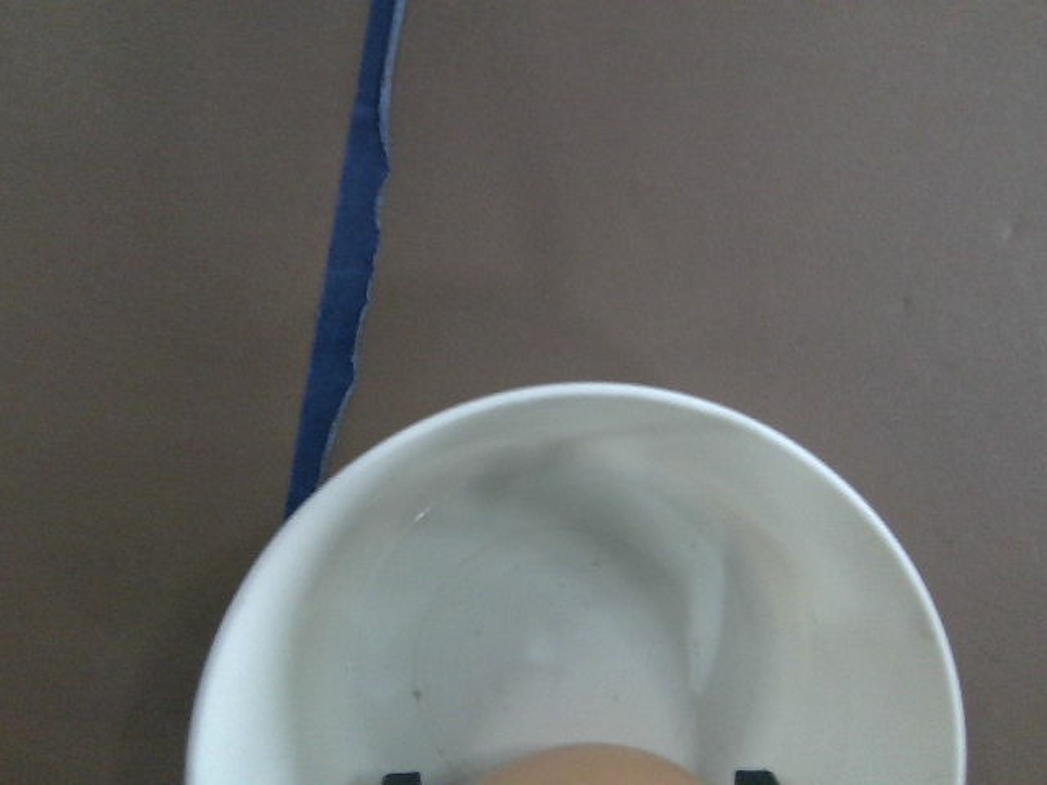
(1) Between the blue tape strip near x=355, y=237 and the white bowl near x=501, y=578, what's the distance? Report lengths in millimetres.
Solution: 78 millimetres
